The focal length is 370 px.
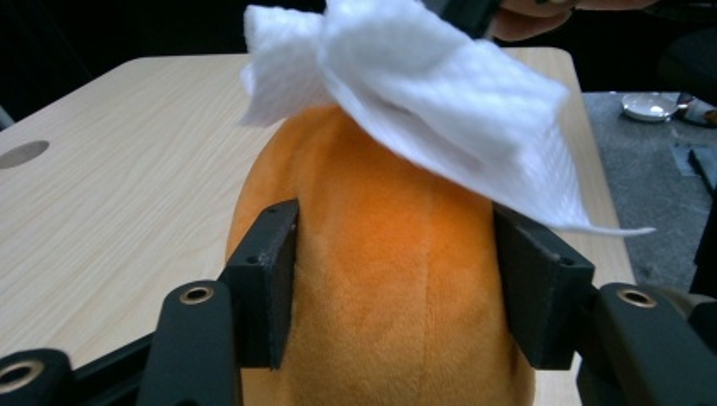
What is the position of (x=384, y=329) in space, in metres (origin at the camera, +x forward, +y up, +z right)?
(0.073, -0.025, 0.005)

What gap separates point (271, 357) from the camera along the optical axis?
73mm

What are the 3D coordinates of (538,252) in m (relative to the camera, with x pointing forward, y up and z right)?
(0.073, -0.010, 0.036)

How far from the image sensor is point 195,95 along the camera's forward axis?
41.7cm

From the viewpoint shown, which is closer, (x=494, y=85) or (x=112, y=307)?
(x=494, y=85)

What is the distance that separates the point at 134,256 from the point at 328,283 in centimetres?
21.1

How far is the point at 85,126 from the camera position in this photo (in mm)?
396

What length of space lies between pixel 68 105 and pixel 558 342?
22.27 inches

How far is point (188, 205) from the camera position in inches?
10.58

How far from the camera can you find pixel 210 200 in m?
0.270

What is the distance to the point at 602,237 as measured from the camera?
0.666 ft

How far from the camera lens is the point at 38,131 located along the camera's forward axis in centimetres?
40.3

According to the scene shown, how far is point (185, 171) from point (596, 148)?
1.037 feet

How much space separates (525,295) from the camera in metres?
0.077

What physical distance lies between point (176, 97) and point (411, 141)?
0.412 metres

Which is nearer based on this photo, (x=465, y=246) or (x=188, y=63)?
(x=465, y=246)

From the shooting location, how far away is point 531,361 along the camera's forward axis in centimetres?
7.5

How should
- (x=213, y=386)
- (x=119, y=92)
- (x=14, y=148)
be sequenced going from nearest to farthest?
(x=213, y=386) < (x=14, y=148) < (x=119, y=92)

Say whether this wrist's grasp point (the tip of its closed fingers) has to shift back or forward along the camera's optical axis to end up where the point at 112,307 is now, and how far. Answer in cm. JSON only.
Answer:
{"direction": "forward", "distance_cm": 9.5}

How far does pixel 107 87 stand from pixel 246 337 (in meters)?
0.542

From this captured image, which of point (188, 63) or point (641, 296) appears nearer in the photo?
point (641, 296)

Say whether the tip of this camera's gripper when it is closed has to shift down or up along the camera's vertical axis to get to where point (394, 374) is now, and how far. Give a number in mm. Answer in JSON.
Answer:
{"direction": "down", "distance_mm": 26}

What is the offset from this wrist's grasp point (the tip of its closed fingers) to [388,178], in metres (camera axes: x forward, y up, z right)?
(-0.025, 0.013, -0.002)

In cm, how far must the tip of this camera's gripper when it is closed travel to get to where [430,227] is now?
3.2

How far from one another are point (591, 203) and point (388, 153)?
0.188 meters

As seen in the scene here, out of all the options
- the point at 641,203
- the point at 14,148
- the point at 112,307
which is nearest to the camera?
the point at 112,307

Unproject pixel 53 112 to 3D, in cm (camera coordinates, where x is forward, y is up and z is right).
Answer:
(43.9, 11.0, -36.8)
